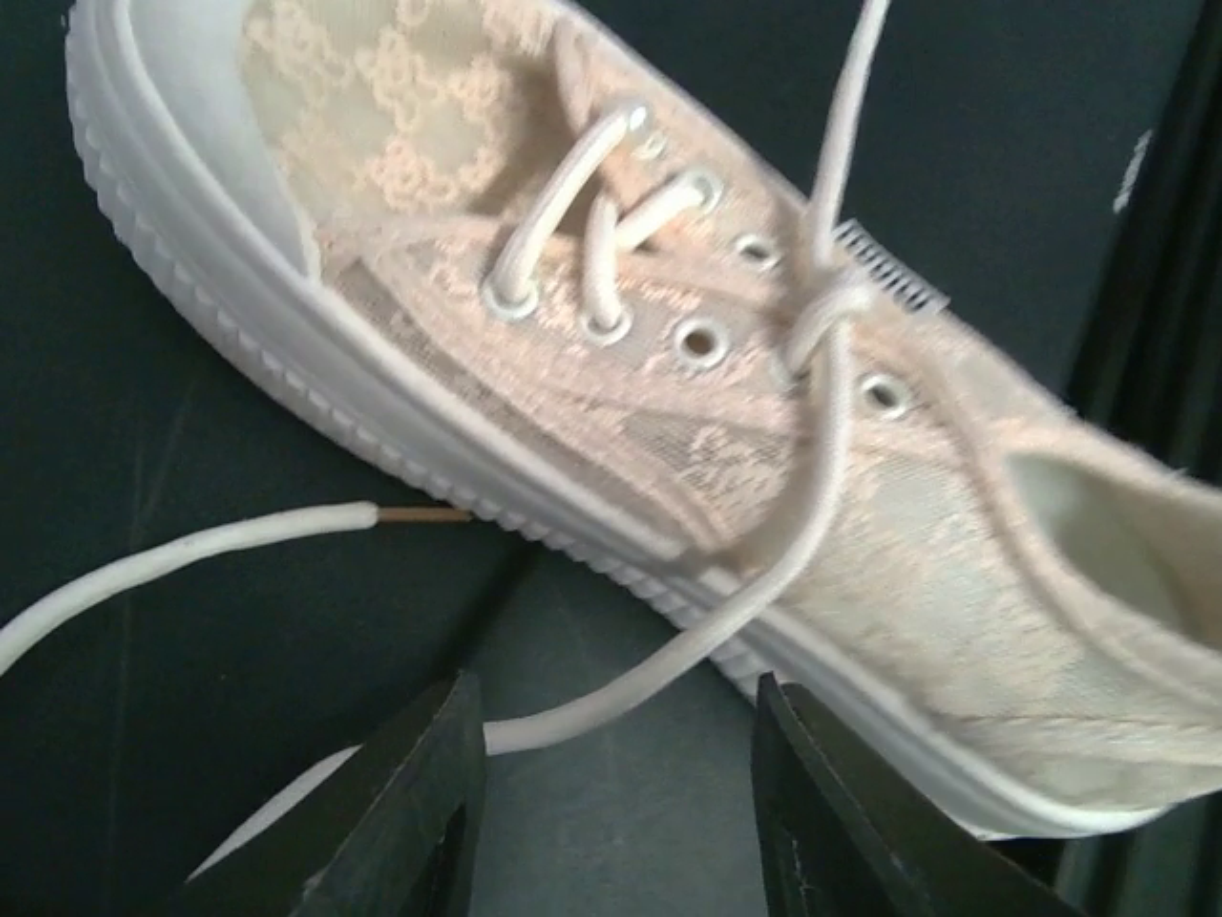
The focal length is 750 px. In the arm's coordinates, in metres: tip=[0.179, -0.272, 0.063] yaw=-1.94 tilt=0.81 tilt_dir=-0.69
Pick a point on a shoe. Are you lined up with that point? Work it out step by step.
Shoe: at (443, 218)
Going straight down, the gripper lands at: (526, 718)
Offset right in the image ~ -0.027 m
Offset up in the image ~ 0.074 m
Image right, in the arm's axes = (cos(yaw), sin(yaw)) = (cos(-1.94), sin(-1.94)) = (-0.361, -0.933)
Image up, in the arm's axes = (-sin(yaw), cos(yaw)) = (0.933, -0.361)
Move = offset right * image right + offset up * image up = -0.027 * (-0.361, -0.933) + 0.074 * (0.933, -0.361) = (0.079, -0.002) m
New position = tip + move = (0.179, -0.272) + (0.079, -0.002) = (0.258, -0.274) m
Length of the move = sqrt(0.079**2 + (-0.002)**2) = 0.079 m
Lined up (within 0.02 m)? 0.079 >= 0.02, so no
